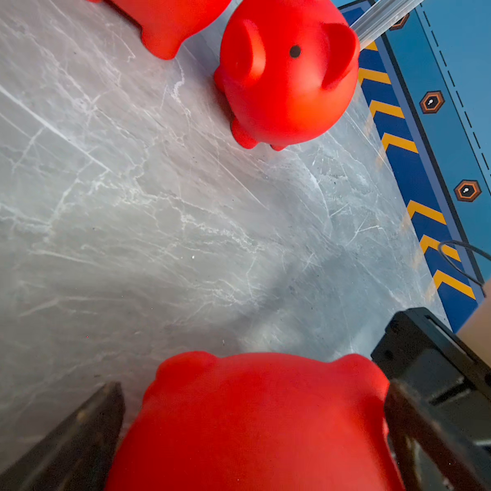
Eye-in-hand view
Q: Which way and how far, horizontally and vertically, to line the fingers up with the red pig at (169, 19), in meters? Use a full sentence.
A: The lateral and vertical move bringing the gripper in line with the red pig at (169, 19) is 0.055 metres left and 0.126 metres up.
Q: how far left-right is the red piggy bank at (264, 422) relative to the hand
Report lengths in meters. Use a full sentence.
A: The off-center distance of the red piggy bank at (264, 422) from the gripper centerline is 0.002 metres right.
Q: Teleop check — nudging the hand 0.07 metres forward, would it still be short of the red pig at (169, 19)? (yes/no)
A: yes
